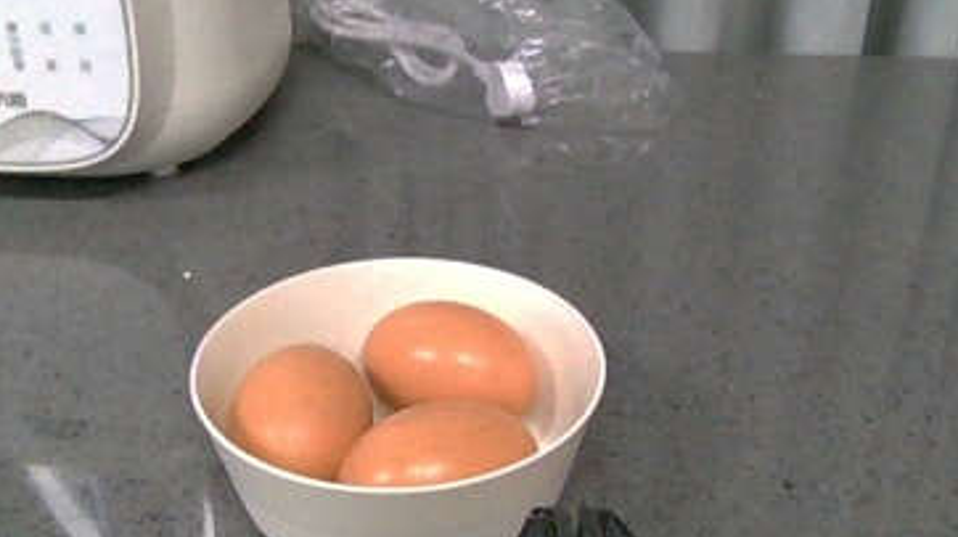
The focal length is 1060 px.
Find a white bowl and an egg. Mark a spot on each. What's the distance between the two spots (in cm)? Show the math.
White bowl: pixel (453, 527), depth ≈ 27.2 cm
Egg: pixel (443, 440), depth ≈ 28.0 cm
Gap in the image plane ≈ 2.2 cm
Depth gap = 28.0 - 27.2 = 0.8 cm
Total distance = √(gap in the image plane² + depth gap²) = √(2.2² + 0.8²) = 2.3 cm
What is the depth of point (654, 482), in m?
0.33
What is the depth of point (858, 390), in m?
0.38
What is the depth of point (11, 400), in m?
0.37
